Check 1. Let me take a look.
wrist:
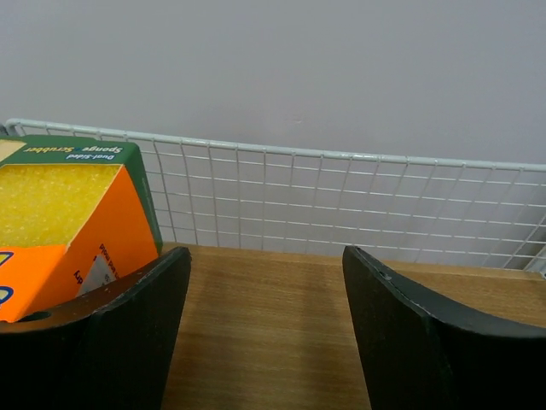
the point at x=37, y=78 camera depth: 23.5cm
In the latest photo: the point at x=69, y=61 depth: 22.8cm
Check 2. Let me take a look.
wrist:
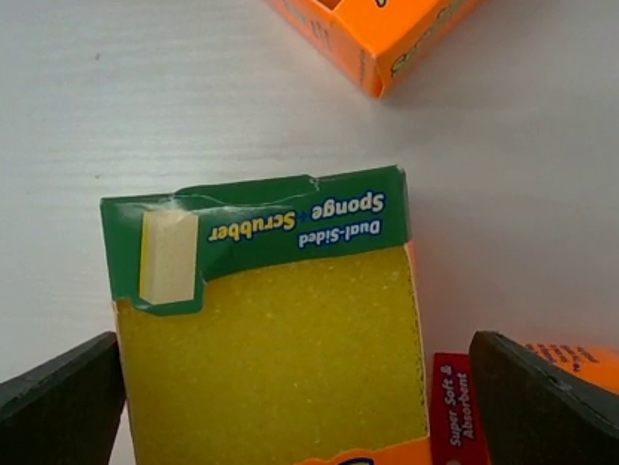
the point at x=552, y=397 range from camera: 10.1cm
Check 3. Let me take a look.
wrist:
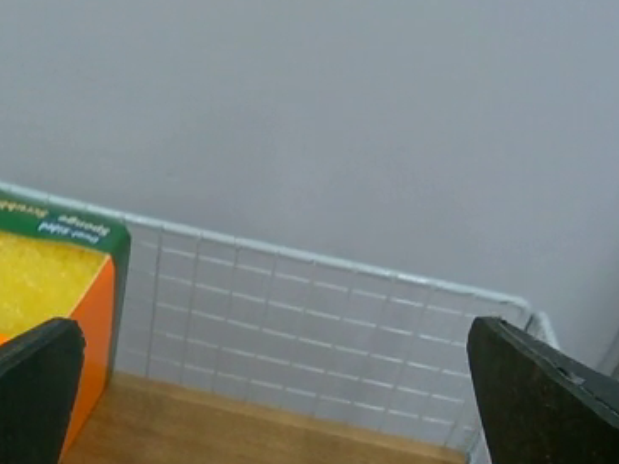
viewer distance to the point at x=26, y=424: 11.6cm
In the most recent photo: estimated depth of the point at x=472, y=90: 30.3cm
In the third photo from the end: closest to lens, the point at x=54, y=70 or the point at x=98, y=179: The point at x=98, y=179
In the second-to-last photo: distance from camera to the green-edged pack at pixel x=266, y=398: 13.2cm
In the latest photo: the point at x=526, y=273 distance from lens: 35.0cm
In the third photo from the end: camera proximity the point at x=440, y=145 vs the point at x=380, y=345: The point at x=380, y=345
